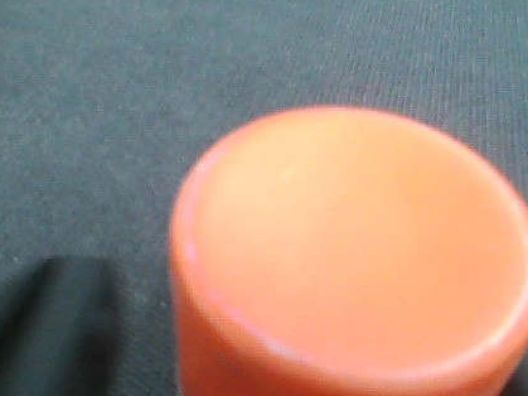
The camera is 128 millimetres above the table.
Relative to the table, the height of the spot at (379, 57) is 0 millimetres.
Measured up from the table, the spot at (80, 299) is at 50 millimetres.
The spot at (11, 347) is 54 millimetres above the table.
